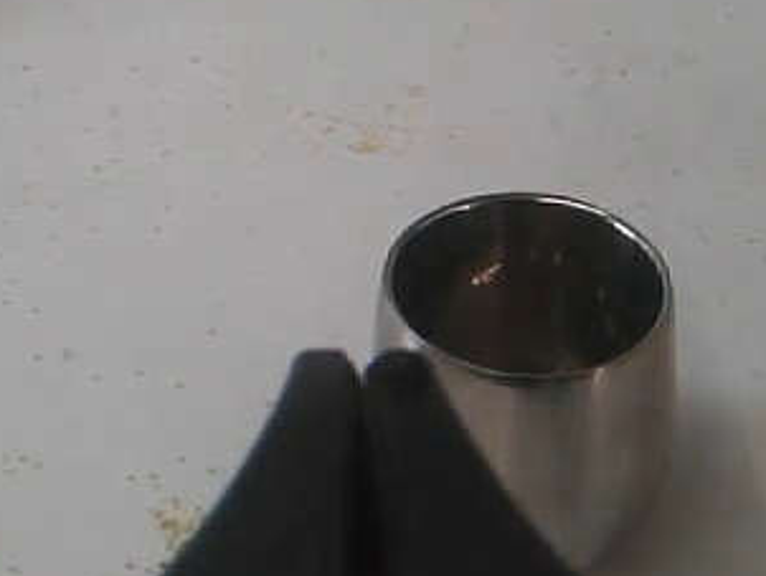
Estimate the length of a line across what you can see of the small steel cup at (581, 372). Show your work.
True span ≈ 8.3 cm
Opposite edges: (438, 212), (666, 467)
Span in pixels = √((666 − 438)² + (467 − 212)²) = 342 px
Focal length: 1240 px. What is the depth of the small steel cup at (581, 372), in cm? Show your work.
Depth = focal length × true span / span in pixels = 1240 × 8.3 / 342 = 30.1 cm
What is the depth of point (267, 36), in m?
0.552
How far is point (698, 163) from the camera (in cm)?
45.4
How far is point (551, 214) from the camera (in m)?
0.314
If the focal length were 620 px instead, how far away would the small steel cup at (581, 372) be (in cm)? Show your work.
Depth = focal length × true span / span in pixels = 620 × 8.3 / 342 = 15.0 cm
